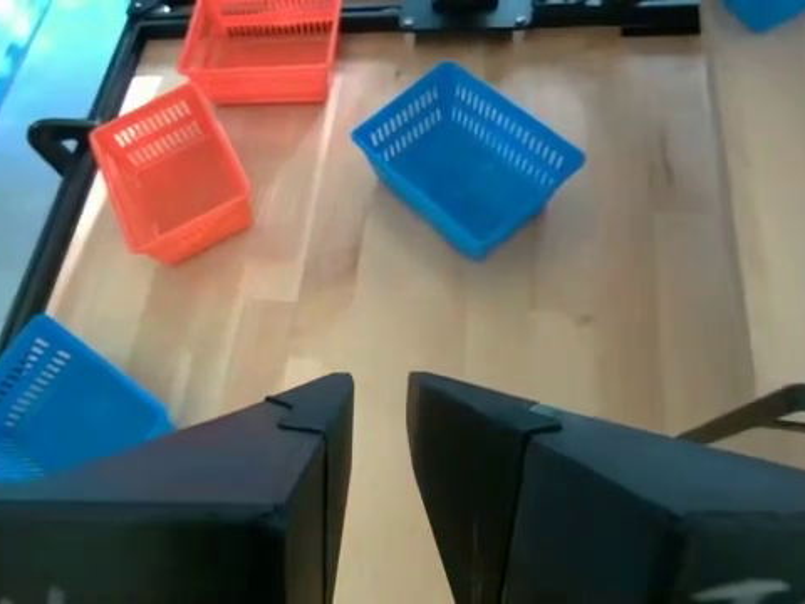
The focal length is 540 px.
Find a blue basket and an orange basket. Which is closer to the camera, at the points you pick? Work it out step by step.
Blue basket: pixel (465, 156), depth ≈ 50.1 cm
Orange basket: pixel (170, 168), depth ≈ 56.4 cm
Compare the depths: 50.1 < 56.4
Closer: blue basket
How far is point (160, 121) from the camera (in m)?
0.544
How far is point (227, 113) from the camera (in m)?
0.590
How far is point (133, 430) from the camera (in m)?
0.440
